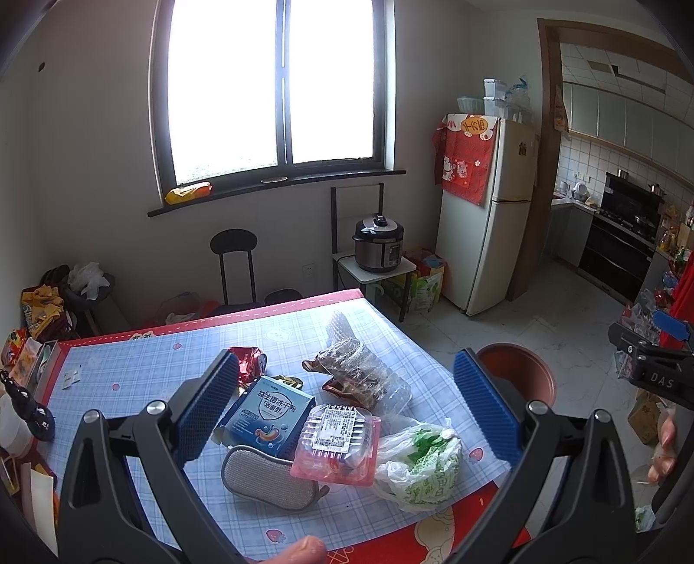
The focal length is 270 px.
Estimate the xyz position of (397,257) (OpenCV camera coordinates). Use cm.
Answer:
(27.9, -12.0, 147.6)

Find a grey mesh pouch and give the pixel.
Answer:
[269, 475]

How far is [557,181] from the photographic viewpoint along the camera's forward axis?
256.1 cm

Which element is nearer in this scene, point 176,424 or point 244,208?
point 176,424

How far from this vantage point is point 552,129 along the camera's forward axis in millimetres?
1232

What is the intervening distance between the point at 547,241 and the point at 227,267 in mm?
3002

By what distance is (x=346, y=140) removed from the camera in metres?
1.583

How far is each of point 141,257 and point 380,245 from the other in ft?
4.339

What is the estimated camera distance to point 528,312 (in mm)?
1821

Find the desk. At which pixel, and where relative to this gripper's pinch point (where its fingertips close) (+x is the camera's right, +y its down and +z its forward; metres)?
[143,369], offset (-0.532, 0.202, 0.386)

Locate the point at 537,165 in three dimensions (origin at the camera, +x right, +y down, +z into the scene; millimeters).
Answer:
(1289, -767, 1364)

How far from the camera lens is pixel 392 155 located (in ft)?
5.310

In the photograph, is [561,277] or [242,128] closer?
[242,128]

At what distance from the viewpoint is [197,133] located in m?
1.121

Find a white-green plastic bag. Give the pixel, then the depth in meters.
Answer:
(419, 464), 0.320 meters

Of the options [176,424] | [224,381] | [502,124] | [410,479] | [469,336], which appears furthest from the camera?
[469,336]

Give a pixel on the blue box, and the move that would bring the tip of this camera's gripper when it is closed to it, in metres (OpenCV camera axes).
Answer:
[265,412], offset (-0.147, 0.204, 0.287)

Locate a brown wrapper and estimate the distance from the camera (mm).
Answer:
[365, 373], 468 mm

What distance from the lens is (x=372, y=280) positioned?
1.454m

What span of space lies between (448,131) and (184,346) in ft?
6.033

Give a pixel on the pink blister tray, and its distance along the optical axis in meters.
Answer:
[336,443], 0.326 meters

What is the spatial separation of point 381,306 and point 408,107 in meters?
1.401

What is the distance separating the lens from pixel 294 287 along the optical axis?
173.2 centimetres
